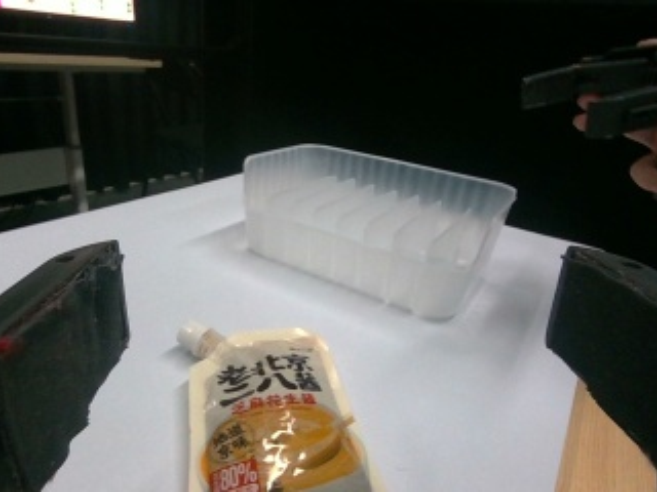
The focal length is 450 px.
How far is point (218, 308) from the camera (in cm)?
35.6
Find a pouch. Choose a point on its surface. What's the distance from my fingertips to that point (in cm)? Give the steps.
Where the fingertips would meet: pixel (333, 275), depth ≈ 11.4 cm
Pouch: pixel (276, 421), depth ≈ 22.9 cm
Ahead = object depth - fingertip depth = 22.9 - 11.4 = 11.5 cm
Right of the fingertips ≈ -2.0 cm
Down from the fingertips ≈ 8.3 cm
Straight-line distance = sqrt(ahead^2 + right^2 + down^2) = sqrt(11.5^2 + (-2.0)^2 + 8.3^2) = 14.3 cm
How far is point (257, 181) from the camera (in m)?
0.449
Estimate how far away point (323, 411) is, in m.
0.241
